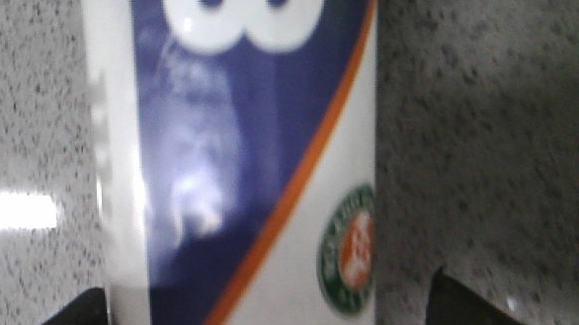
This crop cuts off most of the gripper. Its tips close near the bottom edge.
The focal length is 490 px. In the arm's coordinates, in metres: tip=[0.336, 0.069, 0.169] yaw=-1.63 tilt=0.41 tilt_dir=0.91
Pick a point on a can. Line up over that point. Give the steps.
Can: pixel (230, 67)
Where the gripper would land: (272, 318)
Offset right in the image ≈ 0.005 m, ignoring height (the point only appears left of the landing spot because of the viewpoint)
Offset up in the image ≈ 0.055 m
Image right, in the arm's axes = (cos(yaw), sin(yaw)) = (cos(-1.63), sin(-1.63)) = (-0.059, -0.998)
Image up, in the arm's axes = (-sin(yaw), cos(yaw)) = (0.998, -0.059)
Move = offset right · image right + offset up · image up = 0.005 · (-0.059, -0.998) + 0.055 · (0.998, -0.059) = (0.055, -0.008) m
Target = tip + move = (0.336, 0.069) + (0.055, -0.008) = (0.391, 0.061) m
Length of the move = √(0.055² + (-0.008)²) = 0.056 m
Lined up before the move (within 0.02 m)? 0.056 ≥ 0.02, so no
